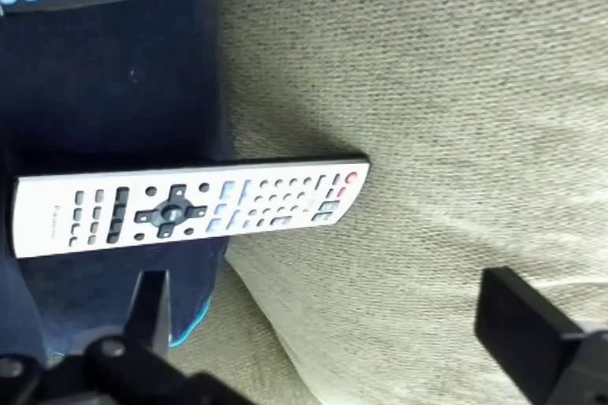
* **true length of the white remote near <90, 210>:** 7 in.
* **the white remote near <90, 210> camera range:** 11 in.
